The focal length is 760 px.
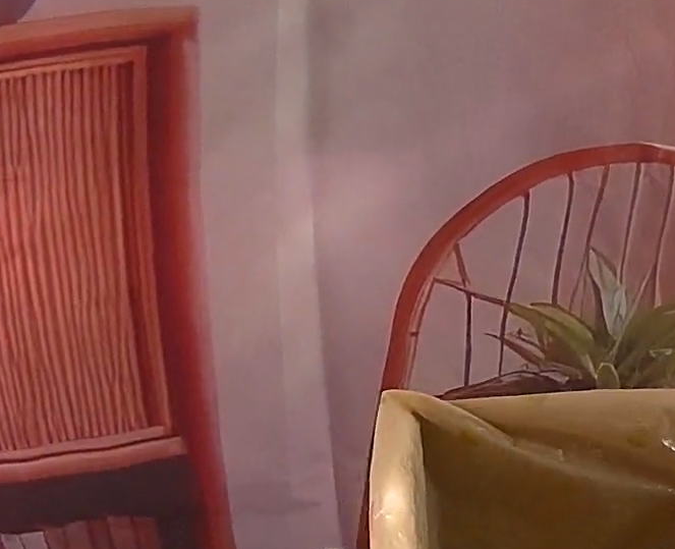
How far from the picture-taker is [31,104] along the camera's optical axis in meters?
0.43

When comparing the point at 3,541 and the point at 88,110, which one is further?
the point at 3,541

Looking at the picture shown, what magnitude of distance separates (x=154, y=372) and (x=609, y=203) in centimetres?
35.0

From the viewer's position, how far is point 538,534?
1.129 feet

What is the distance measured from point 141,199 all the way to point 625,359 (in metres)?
0.40

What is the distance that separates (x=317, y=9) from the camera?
463mm

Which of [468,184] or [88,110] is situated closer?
[88,110]

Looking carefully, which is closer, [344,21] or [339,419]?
[344,21]

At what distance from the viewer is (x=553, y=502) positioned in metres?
0.34

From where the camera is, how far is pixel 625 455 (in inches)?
13.09

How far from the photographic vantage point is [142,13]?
43.3 centimetres

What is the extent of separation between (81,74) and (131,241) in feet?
0.36

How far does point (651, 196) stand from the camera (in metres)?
0.55

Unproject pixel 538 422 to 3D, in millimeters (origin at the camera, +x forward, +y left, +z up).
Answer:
(338, -92, -68)

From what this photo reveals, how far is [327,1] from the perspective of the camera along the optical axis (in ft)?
1.52

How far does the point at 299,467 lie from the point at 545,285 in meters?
0.23

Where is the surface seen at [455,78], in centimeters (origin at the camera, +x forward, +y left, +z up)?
(49.7, -7.5, 13.2)
